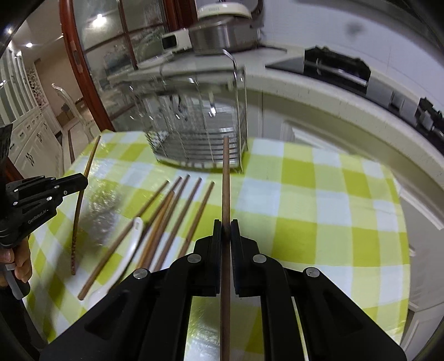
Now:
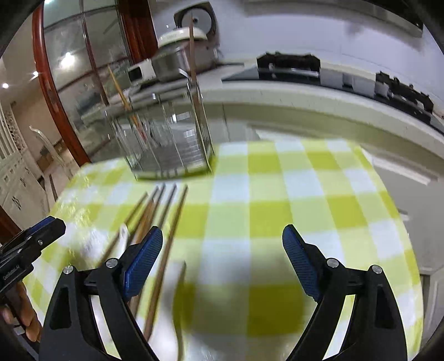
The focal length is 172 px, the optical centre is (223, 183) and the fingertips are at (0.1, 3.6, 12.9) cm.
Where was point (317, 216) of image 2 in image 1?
[339, 246]
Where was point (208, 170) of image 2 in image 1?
[239, 169]
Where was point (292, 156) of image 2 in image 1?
[328, 171]
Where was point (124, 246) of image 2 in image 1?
[138, 239]
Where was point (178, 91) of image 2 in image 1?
[220, 77]
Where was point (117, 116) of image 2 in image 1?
[144, 91]
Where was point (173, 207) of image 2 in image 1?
[194, 204]
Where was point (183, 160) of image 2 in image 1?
[214, 153]
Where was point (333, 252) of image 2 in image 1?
[344, 288]
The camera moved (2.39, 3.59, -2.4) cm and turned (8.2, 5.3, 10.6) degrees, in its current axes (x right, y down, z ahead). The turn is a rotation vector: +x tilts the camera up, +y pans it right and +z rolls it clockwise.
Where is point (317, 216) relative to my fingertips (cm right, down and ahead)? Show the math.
Match in image 1: (339, 246)
Lens distortion: too large to triangulate
Depth by eye ≈ 19.9 cm
Right of the camera ≈ 12.4 cm
Down from the camera ≈ 4.3 cm
Offset = (right, down, depth) − fingertips = (12.4, 4.3, 19.9) − (0.1, 3.6, 12.9) = (12.3, 0.7, 7.0) cm
Would the fingertips close on that exact spot? no
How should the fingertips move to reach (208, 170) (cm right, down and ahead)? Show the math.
Match in image 1: (239, 169)
Lens distortion: small
With the camera's turn undone = (239, 169) rotated by (-8.2, -5.3, -10.6) degrees = (223, 192)
Disparity in y = 192 − 170 = 22 px
Pixels from centre = 192 − 183 = 9 px
Depth = (focal length × move down − pixels from centre × move ahead) ÷ disparity = (172 × 3.59 − 9 × (-2.4)) ÷ 22 = (617.48 − (-21.6)) ÷ 22 = 639.08 ÷ 22 = 29.0 cm
Right of the camera = (x − centre x) × depth ÷ focal length = (208 − 223) × 29.0 ÷ 172 = -2.5 cm
Down from the camera = (y − centre y) × depth ÷ focal length = (170 − 183) × 29.0 ÷ 172 = -2.2 cm
Offset = (right, down, depth) − fingertips = (-2.5, -2.2, 29.0) − (0.1, 3.6, 12.9) = (-2.6, -5.8, 16.1) cm
Would the fingertips close on that exact spot? no
